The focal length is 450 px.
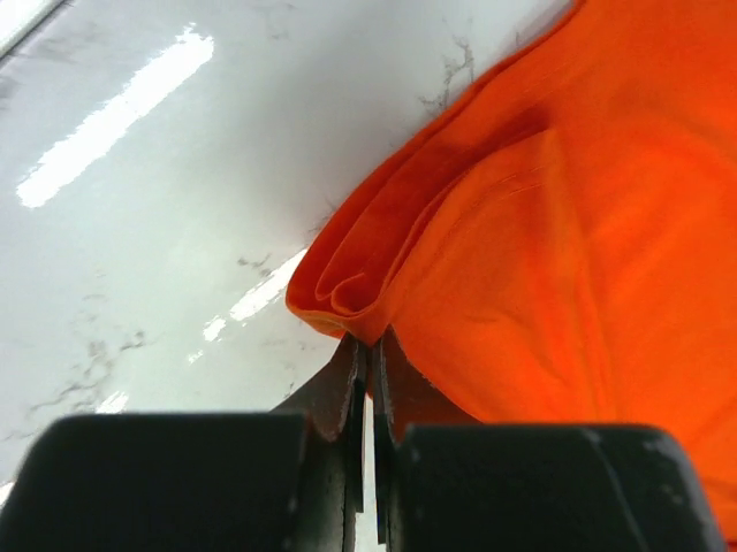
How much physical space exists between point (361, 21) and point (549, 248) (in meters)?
0.118

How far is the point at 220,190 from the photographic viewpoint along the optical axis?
161mm

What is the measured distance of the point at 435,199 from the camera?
0.170 metres

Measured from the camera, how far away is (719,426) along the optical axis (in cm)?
27.9

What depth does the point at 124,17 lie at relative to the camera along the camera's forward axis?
0.429 feet

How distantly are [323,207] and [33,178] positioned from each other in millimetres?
95

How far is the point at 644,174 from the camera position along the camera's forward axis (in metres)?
0.194

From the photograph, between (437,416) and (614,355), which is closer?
(437,416)

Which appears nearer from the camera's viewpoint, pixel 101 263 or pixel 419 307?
pixel 101 263

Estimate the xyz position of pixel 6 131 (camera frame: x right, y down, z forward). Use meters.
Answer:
(-0.113, -0.045, 0.137)

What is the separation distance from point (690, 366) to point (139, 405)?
289mm

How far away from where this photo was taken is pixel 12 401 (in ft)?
0.591

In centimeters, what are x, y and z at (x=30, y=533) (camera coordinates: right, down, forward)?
(-2.2, 1.7, 2.9)

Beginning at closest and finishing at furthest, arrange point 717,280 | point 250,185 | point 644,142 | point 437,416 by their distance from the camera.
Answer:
1. point 437,416
2. point 250,185
3. point 644,142
4. point 717,280

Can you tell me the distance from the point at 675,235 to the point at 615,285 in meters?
0.037

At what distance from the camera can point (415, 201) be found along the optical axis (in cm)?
17.0

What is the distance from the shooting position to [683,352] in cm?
24.9

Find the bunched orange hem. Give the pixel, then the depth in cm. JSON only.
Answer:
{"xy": [344, 301], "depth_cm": 15.7}
